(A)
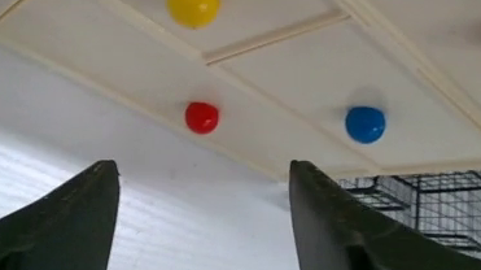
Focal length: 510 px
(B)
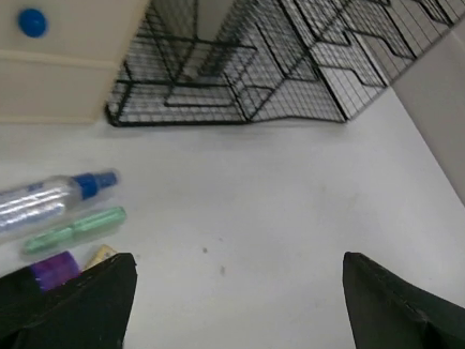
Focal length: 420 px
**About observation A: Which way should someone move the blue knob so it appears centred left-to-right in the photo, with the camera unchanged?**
left

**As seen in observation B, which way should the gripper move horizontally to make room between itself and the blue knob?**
right

